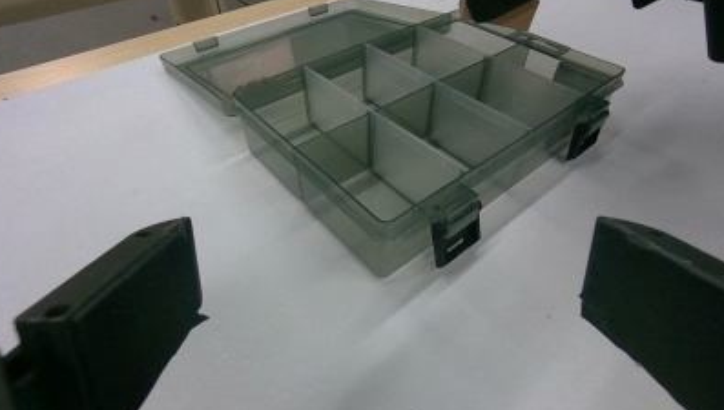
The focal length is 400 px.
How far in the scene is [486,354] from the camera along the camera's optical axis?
16.1cm

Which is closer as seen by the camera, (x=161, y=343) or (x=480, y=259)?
(x=161, y=343)

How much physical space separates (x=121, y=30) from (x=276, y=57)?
2.128m

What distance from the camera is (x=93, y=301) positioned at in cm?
6.0

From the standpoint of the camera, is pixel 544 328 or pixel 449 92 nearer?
pixel 544 328

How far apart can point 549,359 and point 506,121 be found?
113mm

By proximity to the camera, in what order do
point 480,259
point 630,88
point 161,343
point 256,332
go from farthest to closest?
point 630,88
point 480,259
point 256,332
point 161,343

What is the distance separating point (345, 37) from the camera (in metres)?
0.366

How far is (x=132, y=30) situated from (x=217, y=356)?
2317 millimetres

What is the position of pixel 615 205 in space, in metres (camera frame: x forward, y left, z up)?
(0.220, -0.141, 0.000)

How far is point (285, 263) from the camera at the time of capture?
19.1 cm

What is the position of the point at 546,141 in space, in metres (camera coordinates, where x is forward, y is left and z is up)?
(0.210, -0.098, 0.034)

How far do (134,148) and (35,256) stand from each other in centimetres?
8.7

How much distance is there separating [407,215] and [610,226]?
0.087m

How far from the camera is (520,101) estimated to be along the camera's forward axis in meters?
0.241

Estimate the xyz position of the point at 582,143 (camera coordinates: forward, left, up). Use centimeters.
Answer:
(22.8, -12.7, 3.6)

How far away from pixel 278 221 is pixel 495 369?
12.4cm

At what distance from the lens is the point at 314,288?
0.181 m

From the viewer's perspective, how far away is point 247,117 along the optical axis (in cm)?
21.1

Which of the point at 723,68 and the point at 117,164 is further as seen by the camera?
the point at 723,68

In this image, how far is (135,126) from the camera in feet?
0.877

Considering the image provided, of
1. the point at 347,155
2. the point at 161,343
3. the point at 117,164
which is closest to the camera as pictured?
the point at 161,343

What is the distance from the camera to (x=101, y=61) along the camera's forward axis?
0.376 metres
